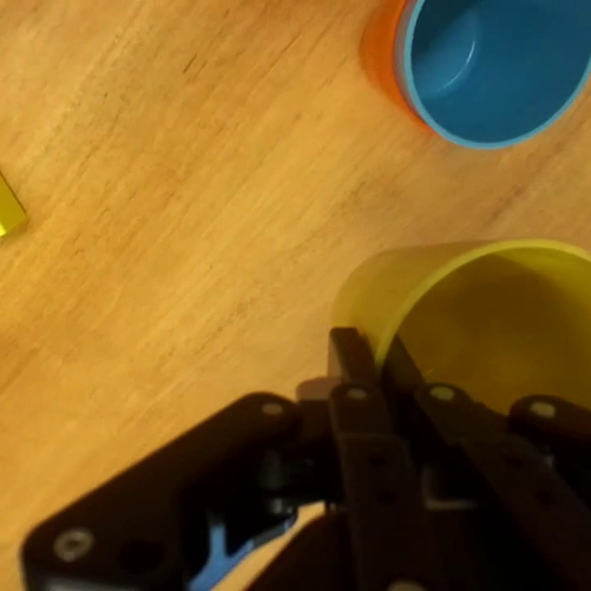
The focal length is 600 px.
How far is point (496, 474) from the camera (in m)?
0.094
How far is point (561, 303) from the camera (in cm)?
18.9
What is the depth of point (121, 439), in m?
0.413
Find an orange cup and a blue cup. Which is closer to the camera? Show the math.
Orange cup: pixel (382, 58), depth ≈ 27.0 cm
Blue cup: pixel (491, 74), depth ≈ 29.8 cm
Compare the depths: 27.0 < 29.8
Closer to the camera: orange cup
